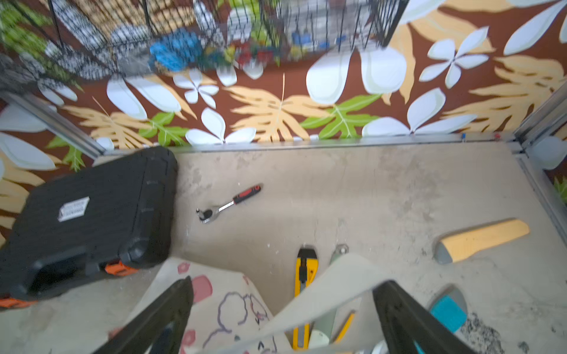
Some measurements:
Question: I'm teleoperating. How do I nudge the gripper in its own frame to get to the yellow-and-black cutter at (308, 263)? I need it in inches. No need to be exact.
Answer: 2 inches right / 8 inches down / 8 inches forward.

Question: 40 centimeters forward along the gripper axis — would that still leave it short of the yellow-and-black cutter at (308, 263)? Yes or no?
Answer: no

